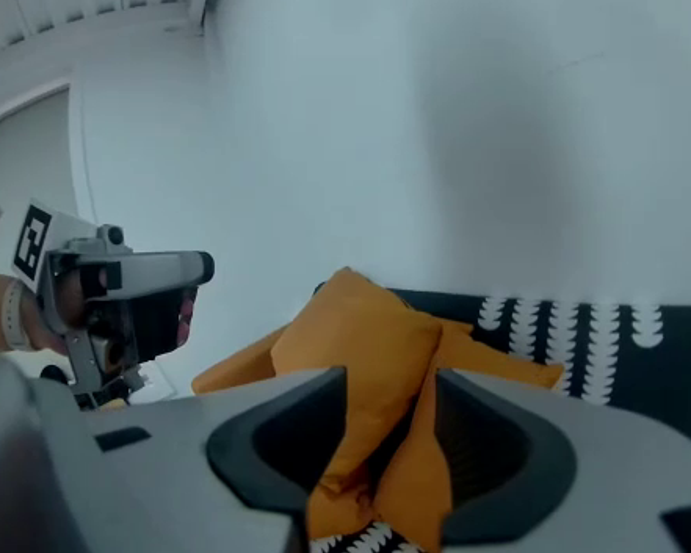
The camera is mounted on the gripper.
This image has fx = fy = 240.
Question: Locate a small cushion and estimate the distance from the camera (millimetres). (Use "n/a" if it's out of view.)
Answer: (375, 362), 393 mm

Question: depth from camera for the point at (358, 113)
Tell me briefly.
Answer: Around 500 mm.

